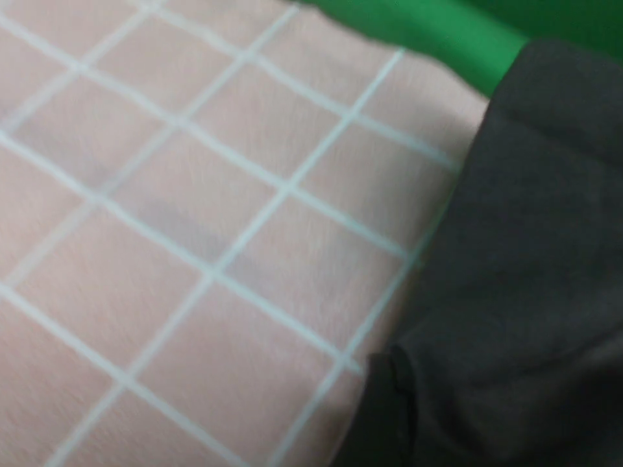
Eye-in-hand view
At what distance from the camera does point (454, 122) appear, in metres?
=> 0.213 metres.
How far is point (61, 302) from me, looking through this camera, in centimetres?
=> 17.7 centimetres.
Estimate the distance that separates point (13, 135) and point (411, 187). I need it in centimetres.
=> 13.7 centimetres.
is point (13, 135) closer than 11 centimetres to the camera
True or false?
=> False.
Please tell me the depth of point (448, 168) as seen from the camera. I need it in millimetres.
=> 202 millimetres.
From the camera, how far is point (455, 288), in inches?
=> 6.8 inches.
